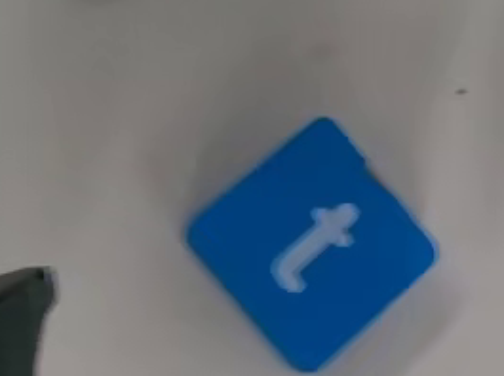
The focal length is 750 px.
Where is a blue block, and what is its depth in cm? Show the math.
Position in the image: (314, 247)
Opposite edges: (252, 172), (373, 317)
Size in pixels = sqrt((373 - 252)**2 + (317 - 172)**2) = 189 px
Actual size ~ 3.3 cm
Depth = focal length * actual size / size in pixels = 750 * 3.3 / 189 = 13.1 cm
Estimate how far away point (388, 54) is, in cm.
15.0
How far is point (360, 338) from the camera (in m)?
0.145
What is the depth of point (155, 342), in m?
0.142
